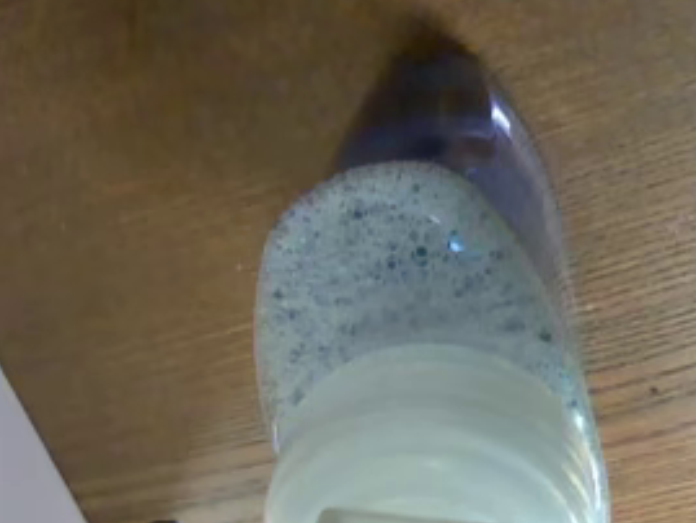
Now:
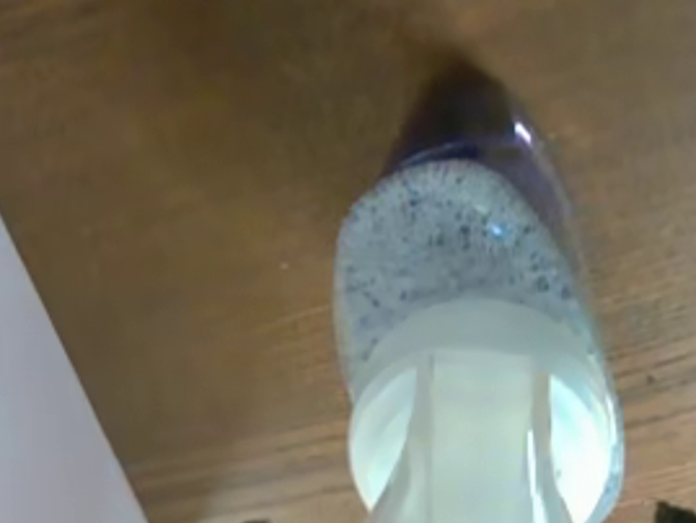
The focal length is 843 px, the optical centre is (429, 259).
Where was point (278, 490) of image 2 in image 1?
[239, 512]
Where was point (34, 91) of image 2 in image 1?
out of view
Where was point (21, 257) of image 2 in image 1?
out of view
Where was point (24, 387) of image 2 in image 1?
out of view
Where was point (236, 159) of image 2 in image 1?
[180, 144]
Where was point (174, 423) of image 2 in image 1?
[123, 437]
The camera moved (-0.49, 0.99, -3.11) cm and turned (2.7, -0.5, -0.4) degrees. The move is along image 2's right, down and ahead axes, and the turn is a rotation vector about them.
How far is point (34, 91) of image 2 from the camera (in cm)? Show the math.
Same point in image 1: out of view, so can't triangulate
Depth ≈ 24.5 cm
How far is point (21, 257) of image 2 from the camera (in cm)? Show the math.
Same point in image 1: out of view, so can't triangulate
Depth ≈ 26.5 cm
